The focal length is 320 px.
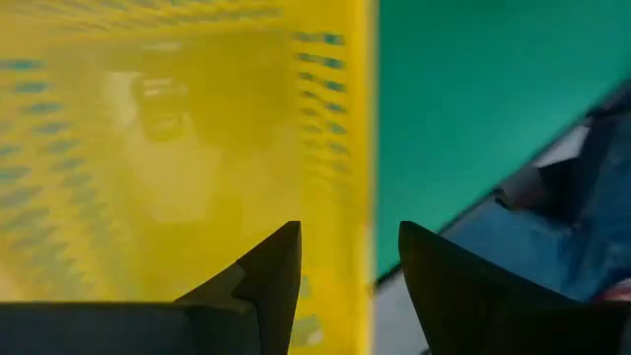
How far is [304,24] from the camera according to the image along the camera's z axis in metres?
0.134

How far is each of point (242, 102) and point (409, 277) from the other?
0.101 m

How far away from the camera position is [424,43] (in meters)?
0.163

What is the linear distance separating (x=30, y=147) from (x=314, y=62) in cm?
12.5

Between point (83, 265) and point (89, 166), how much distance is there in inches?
2.15

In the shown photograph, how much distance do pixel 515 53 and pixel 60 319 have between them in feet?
0.729

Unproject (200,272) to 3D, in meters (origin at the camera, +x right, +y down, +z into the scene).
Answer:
(-0.067, 0.052, 0.182)

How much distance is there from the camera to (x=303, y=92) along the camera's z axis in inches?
5.78

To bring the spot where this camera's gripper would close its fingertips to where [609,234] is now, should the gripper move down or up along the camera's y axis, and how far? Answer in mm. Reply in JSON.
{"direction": "down", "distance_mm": 46}

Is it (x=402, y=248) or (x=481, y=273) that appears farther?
(x=402, y=248)

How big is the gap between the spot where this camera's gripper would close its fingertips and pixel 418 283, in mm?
30

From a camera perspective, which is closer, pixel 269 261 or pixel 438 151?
pixel 269 261

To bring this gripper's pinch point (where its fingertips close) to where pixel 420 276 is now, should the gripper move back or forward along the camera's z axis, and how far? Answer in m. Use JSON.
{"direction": "back", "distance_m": 0.026}

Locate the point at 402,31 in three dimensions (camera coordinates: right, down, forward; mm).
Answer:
(42, -74, 157)

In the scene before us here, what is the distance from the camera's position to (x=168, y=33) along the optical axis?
0.410 feet

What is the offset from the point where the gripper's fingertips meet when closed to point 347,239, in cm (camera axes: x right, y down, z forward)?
(0.5, 1.0, 5.0)

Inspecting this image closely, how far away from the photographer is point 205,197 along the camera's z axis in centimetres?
16.1

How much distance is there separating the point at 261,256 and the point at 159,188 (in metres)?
0.099

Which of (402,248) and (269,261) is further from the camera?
(402,248)

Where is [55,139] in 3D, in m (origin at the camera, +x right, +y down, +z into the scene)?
(-0.109, -0.017, 0.132)

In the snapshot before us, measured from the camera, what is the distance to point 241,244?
0.587 ft

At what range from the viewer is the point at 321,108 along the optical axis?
0.492 ft

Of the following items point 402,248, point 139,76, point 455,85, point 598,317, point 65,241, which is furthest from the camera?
point 455,85

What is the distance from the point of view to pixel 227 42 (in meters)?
0.132

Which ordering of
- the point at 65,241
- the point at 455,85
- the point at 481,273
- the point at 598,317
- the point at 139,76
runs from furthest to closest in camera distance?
the point at 455,85 > the point at 65,241 > the point at 139,76 > the point at 481,273 > the point at 598,317

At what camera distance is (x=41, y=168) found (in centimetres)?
13.5

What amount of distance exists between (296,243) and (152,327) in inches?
2.27
